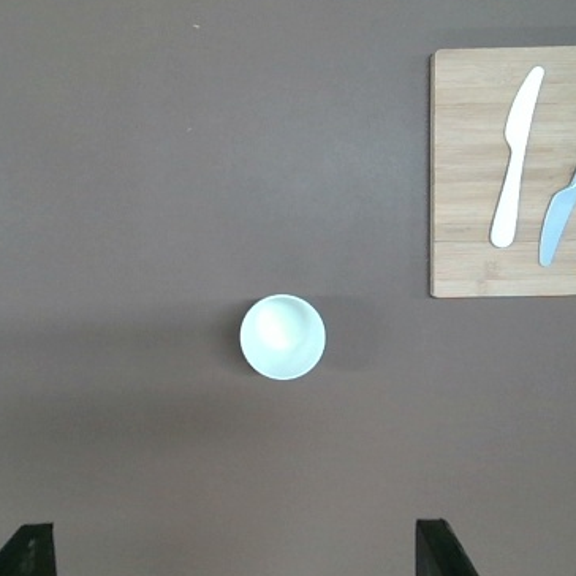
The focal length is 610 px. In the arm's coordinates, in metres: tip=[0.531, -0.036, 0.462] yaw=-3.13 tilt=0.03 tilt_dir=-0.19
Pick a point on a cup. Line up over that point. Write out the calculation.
Cup: at (282, 337)
Spot straight below the gripper: (274, 322)
Gap right in the picture ≈ 0.008 m
Gap up in the picture ≈ -0.014 m
Picture right, in the arm's axes = (cos(yaw), sin(yaw)) = (cos(-3.13), sin(-3.13)) = (-1.000, -0.012)
Picture up, in the arm's axes = (-sin(yaw), cos(yaw)) = (0.012, -1.000)
Move = gap right × picture right + gap up × picture up = 0.008 × (-1.000, -0.012) + (-0.014) × (0.012, -1.000) = (-0.008, 0.014) m
New position = tip + move = (0.531, -0.036) + (-0.008, 0.014) = (0.523, -0.022) m
Distance to move = √((-0.008)² + 0.014²) = 0.016 m
Lined up to begin with (within 0.02 m)? 0.016 < 0.02, so yes
